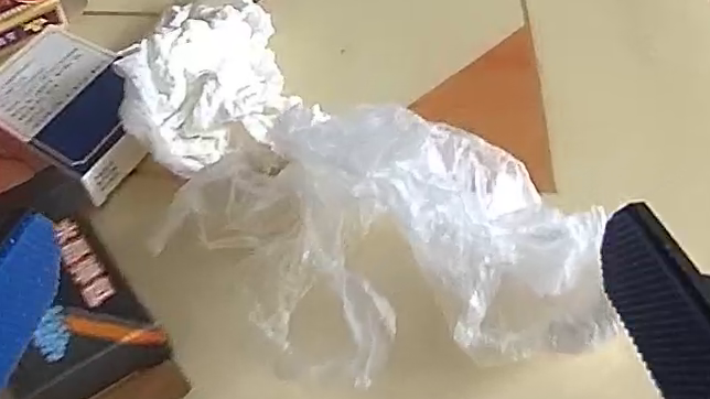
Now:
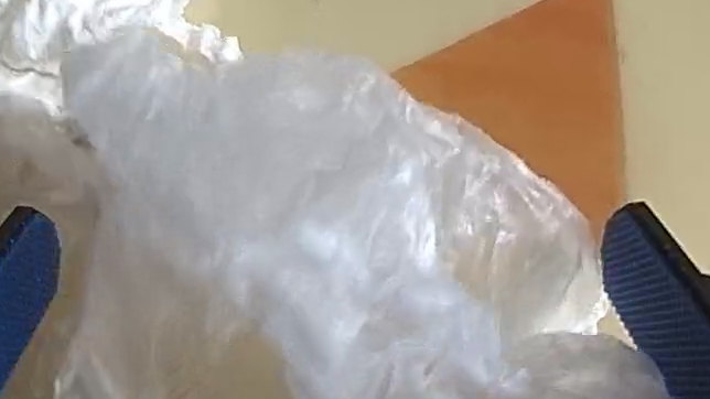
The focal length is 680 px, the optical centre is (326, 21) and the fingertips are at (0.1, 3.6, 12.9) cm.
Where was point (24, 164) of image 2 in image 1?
[236, 190]
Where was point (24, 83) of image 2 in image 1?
[197, 144]
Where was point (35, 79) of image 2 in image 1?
[201, 141]
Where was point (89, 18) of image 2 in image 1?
[236, 101]
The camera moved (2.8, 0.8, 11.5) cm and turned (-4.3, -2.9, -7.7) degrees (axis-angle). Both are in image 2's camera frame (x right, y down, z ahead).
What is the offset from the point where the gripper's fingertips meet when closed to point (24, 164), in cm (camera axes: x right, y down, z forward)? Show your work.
Same point in image 1: (236, 190)
Lens distortion: too large to triangulate
Depth by eye: about 13.7 cm
Right of the camera: about -6.6 cm
Down from the camera: about 3.2 cm
Offset = (right, down, depth) - fingertips = (-6.6, 3.2, 13.7) - (0.1, 3.6, 12.9) = (-6.7, -0.4, 0.8) cm
Between the fingers? no
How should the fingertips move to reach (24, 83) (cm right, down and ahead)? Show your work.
Same point in image 1: (197, 144)
Lens distortion: too large to triangulate
Depth by eye: about 13.5 cm
Right of the camera: about -6.5 cm
Down from the camera: about 1.3 cm
Offset = (right, down, depth) - fingertips = (-6.5, 1.3, 13.5) - (0.1, 3.6, 12.9) = (-6.6, -2.3, 0.6) cm
Between the fingers? no
